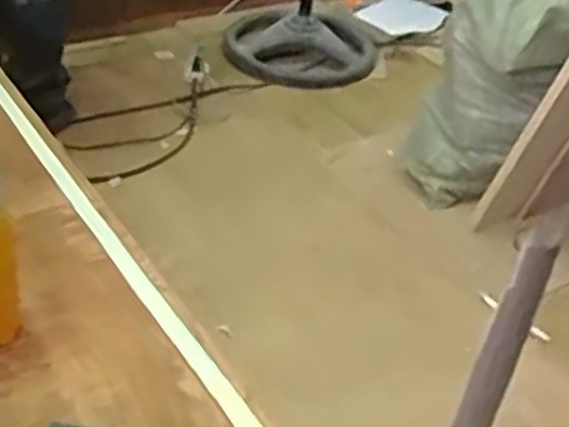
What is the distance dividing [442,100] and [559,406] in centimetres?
70.3

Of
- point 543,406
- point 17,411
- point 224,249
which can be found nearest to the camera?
point 17,411

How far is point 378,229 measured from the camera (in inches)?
69.35

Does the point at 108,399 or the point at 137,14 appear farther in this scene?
the point at 137,14

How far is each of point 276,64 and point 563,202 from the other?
0.806 m

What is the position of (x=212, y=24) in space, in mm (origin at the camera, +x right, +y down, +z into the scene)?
(-201, -526, 2290)

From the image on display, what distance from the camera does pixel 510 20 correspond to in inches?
60.02

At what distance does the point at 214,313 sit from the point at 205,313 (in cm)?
1.5

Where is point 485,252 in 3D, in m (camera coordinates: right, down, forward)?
(0.395, 0.077, 1.671)

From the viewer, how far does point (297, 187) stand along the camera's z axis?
180.9cm

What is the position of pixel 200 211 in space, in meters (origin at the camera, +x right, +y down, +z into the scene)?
(-0.169, -0.005, 1.657)

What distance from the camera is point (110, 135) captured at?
5.751 ft

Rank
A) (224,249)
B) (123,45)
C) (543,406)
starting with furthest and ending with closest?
1. (123,45)
2. (224,249)
3. (543,406)

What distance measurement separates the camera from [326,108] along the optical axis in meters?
2.062

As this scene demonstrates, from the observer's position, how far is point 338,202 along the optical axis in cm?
180.0

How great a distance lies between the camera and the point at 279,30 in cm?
228.5

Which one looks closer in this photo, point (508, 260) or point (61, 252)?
point (61, 252)

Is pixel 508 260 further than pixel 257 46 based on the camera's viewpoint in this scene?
No

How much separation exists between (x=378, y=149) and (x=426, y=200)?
8.96 inches

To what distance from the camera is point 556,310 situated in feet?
5.052

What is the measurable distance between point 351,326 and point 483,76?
0.575 meters

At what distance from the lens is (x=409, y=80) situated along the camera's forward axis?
7.397 feet

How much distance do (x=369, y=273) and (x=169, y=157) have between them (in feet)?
1.584
